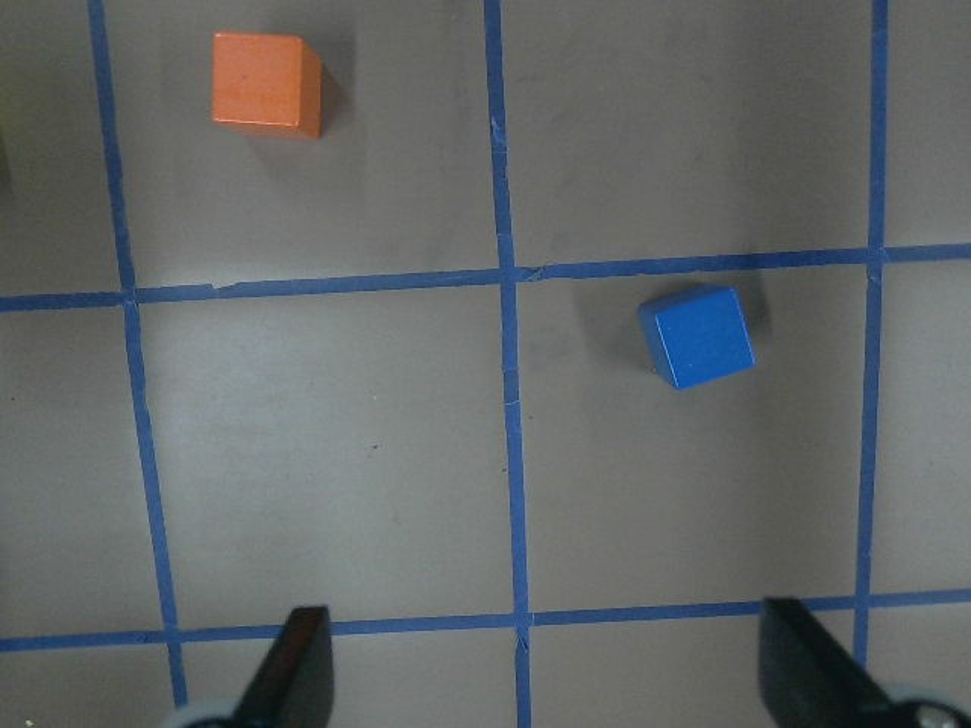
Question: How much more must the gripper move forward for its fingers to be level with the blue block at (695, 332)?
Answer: Along the gripper's pointing direction, the blue block at (695, 332) lies ahead of the fingertips by 256 millimeters.

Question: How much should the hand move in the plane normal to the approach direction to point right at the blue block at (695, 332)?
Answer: The sideways and vertical offset from the gripper's axis to the blue block at (695, 332) is 108 millimeters right and 53 millimeters up.

